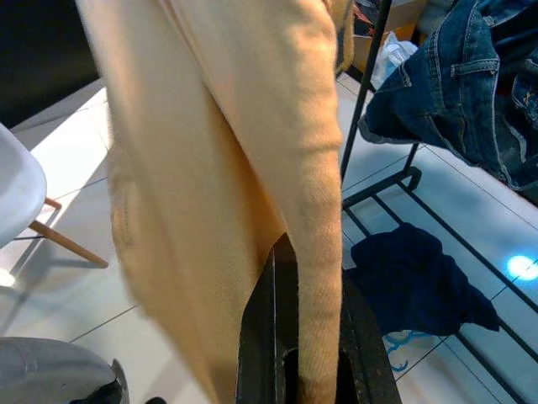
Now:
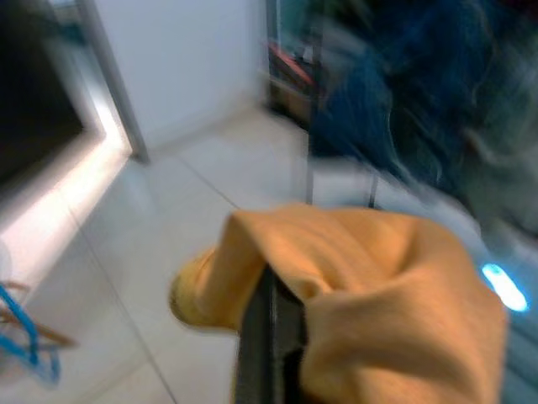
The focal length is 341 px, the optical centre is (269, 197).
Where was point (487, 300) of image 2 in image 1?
on the gripper
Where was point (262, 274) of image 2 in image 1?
on the gripper
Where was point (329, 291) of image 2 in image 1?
out of view
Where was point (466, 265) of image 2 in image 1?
on the gripper
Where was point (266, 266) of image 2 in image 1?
on the gripper
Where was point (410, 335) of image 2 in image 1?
out of view
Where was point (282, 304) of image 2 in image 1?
on the gripper
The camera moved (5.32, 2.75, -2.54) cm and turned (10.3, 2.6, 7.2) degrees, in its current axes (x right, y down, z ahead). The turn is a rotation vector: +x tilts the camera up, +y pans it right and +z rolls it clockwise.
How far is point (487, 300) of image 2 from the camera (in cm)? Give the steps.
Same point in image 1: it moves with the camera, so can't triangulate
Estimated depth ~ 8.1 cm
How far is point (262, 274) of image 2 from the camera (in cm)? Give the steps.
Same point in image 1: it moves with the camera, so can't triangulate
Estimated depth ~ 8.0 cm
